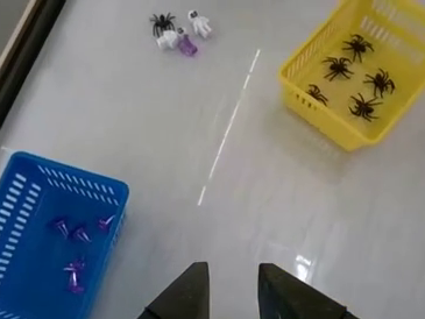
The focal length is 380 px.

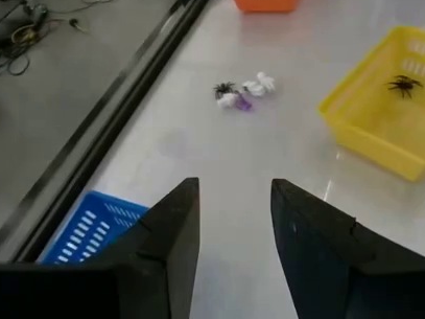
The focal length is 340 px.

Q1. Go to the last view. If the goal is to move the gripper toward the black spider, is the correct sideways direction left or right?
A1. Right.

